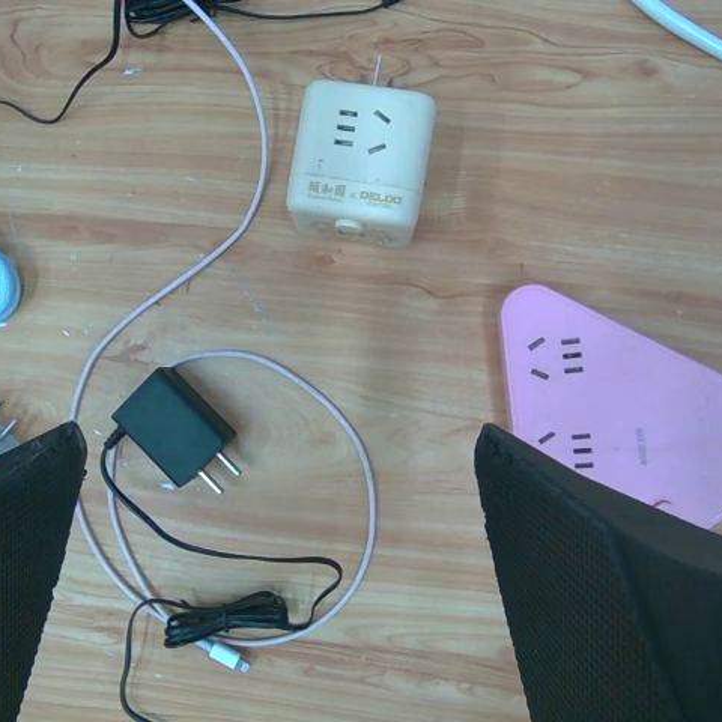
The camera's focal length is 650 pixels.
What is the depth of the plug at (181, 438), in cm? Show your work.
Real size: about 3.8 cm
Edge pixels: (157, 464), (213, 407)
Apparent size = sqrt((213 - 157)^2 + (464 - 407)^2) = 80 px
Distance = focal length * real size / apparent size = 650 * 3.8 / 80 = 30.9 cm
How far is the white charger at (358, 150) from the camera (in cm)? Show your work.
Real size: about 5.6 cm
Edge pixels: (296, 140), (428, 163)
Apparent size = sqrt((428 - 296)^2 + (163 - 140)^2) = 134 px
Distance = focal length * real size / apparent size = 650 * 5.6 / 134 = 27.2 cm
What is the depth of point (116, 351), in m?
0.337
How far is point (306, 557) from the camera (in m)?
0.325
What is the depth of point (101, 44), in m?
0.341
